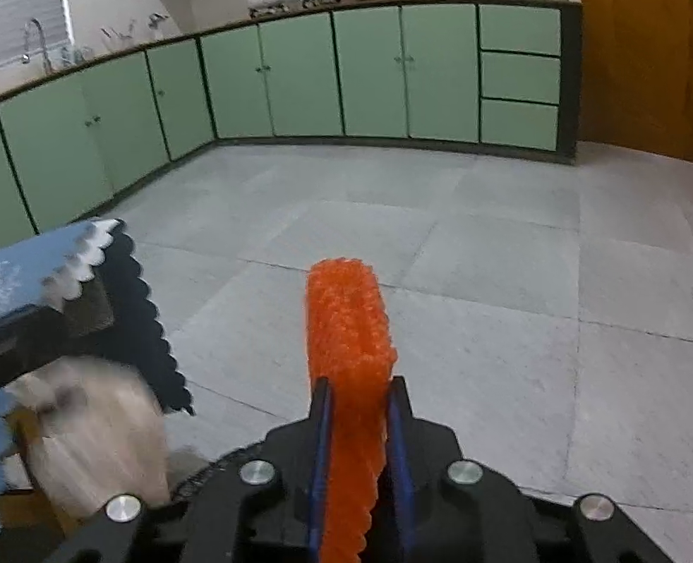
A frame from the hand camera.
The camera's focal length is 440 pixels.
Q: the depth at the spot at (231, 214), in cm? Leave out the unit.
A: 167
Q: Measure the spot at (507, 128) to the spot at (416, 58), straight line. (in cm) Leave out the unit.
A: 53
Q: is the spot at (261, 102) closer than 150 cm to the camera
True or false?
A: False
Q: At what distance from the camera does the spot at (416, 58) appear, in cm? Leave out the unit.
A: 181
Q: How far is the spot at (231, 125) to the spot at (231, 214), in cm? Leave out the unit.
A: 112
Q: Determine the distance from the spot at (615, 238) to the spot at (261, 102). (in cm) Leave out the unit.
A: 196
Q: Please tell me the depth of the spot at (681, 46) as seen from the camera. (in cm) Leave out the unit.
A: 152
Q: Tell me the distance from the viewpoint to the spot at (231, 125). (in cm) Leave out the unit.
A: 250
